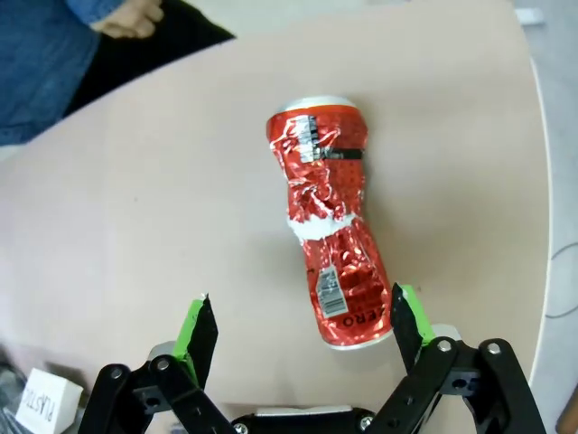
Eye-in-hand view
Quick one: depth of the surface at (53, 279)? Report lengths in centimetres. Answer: About 30.2 centimetres from the camera.
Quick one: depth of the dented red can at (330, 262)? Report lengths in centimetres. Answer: About 15.3 centimetres from the camera.
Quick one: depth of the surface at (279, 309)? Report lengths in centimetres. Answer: About 21.8 centimetres from the camera.
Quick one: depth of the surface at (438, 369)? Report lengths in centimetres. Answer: About 7.9 centimetres from the camera.
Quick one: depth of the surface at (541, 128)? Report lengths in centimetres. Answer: About 14.8 centimetres from the camera.
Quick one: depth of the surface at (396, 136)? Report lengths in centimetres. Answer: About 17.7 centimetres from the camera.
